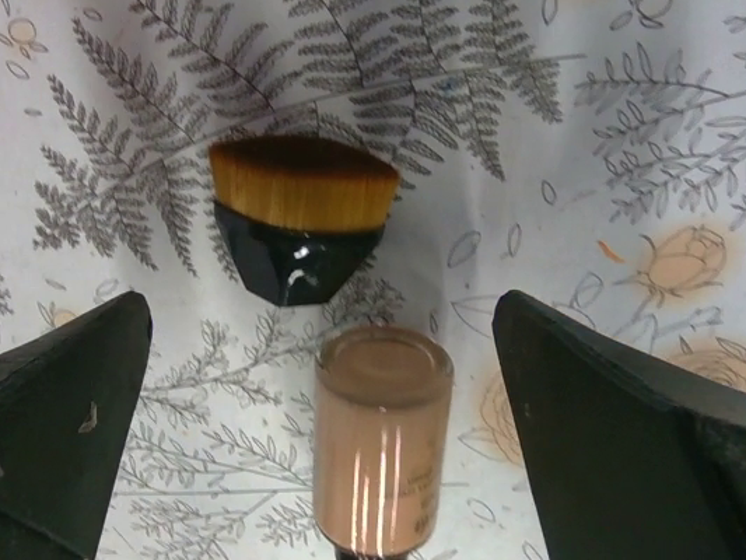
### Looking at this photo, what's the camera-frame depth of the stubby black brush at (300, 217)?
0.142 metres

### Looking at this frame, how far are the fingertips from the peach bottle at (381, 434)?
0.035 metres

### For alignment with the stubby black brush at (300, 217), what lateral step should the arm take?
Left: 0.005 metres

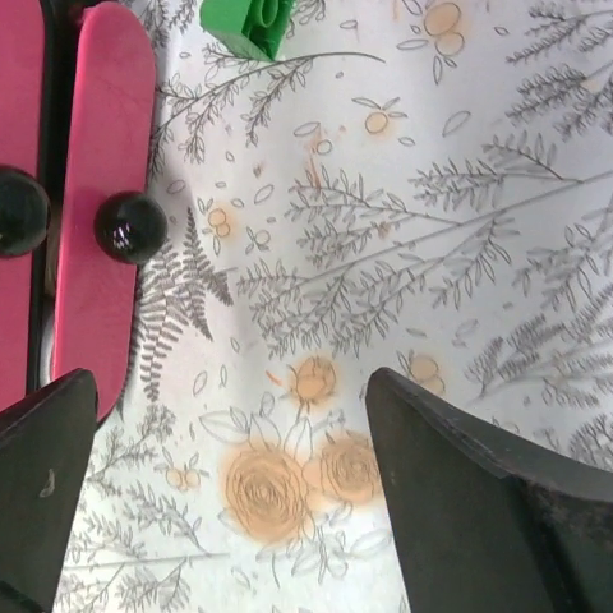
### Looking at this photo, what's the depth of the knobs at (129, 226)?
0.222 metres

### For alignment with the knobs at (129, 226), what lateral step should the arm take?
Left: 0.041 metres

